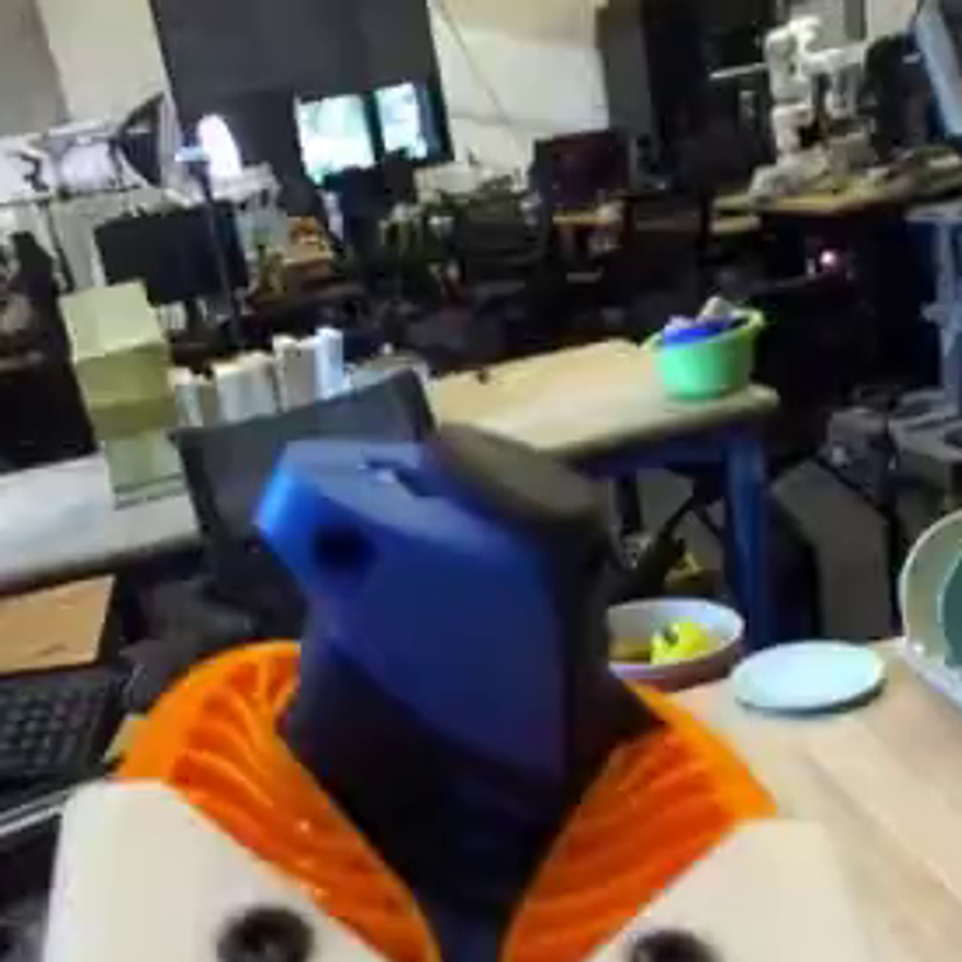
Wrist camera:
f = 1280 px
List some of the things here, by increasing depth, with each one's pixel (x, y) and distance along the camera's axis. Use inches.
1. white plate: [809, 676]; 38.1 in
2. white bowl: [638, 620]; 45.5 in
3. green plastic bowl: [722, 365]; 94.8 in
4. black computer monitor: [187, 253]; 194.3 in
5. black computer monitor: [589, 166]; 222.5 in
6. black computer monitor: [337, 134]; 223.6 in
7. black computer monitor: [407, 113]; 225.7 in

